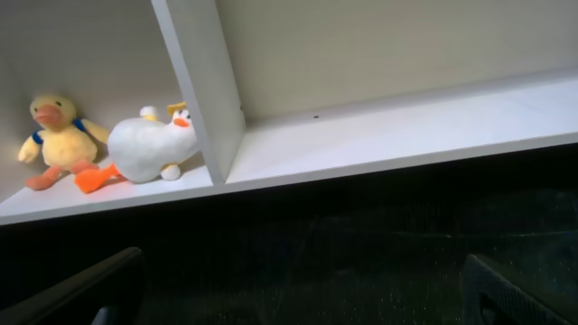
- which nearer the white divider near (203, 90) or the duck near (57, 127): the white divider
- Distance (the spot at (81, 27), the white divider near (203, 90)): 251 mm
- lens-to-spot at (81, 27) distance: 402 mm
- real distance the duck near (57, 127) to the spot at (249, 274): 342 mm
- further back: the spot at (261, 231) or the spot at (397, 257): the spot at (261, 231)
